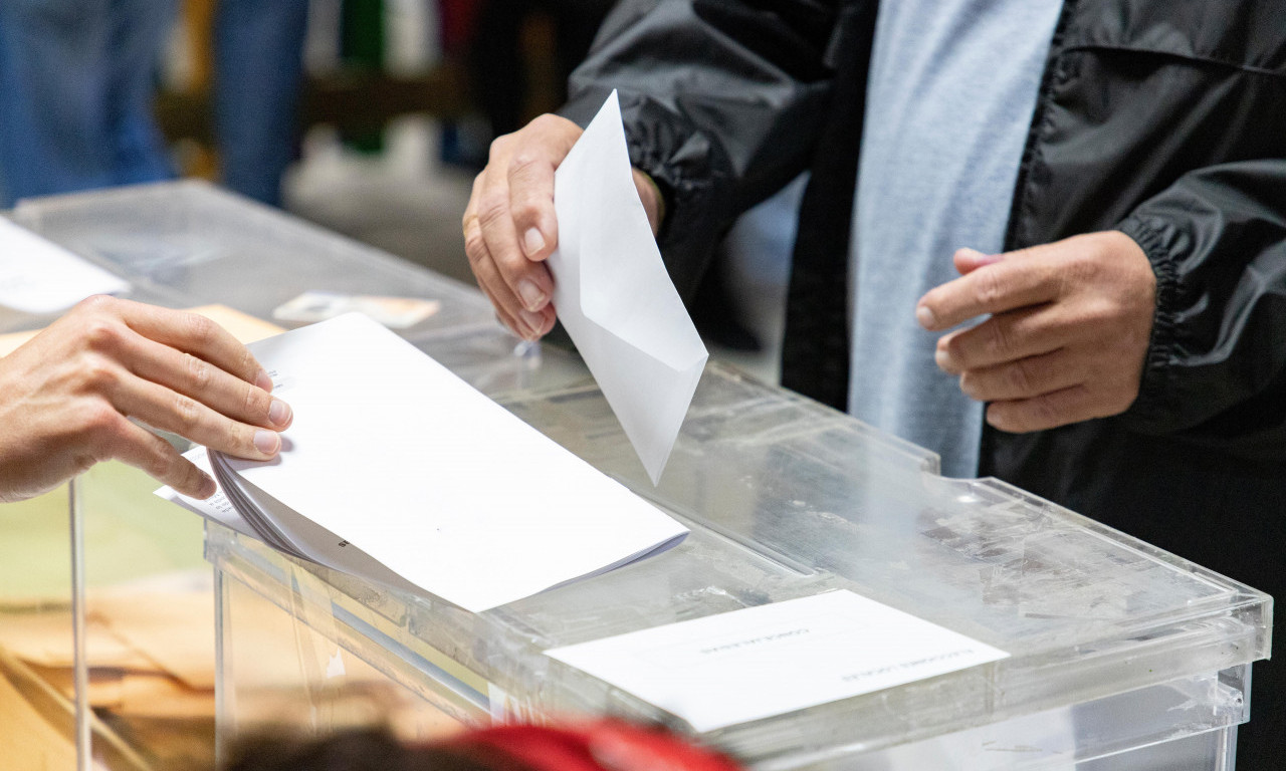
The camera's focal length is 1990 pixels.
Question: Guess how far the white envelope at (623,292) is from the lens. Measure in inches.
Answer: It's roughly 41.4 inches from the lens.

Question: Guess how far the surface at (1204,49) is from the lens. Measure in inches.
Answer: It's roughly 46.3 inches from the lens.

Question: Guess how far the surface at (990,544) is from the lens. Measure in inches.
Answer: It's roughly 40.2 inches from the lens.

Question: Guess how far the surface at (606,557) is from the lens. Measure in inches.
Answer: It's roughly 38.6 inches from the lens.

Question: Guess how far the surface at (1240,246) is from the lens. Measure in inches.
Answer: It's roughly 45.7 inches from the lens.

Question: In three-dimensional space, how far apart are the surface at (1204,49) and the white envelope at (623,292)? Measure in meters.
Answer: Somewhere around 0.394 meters.

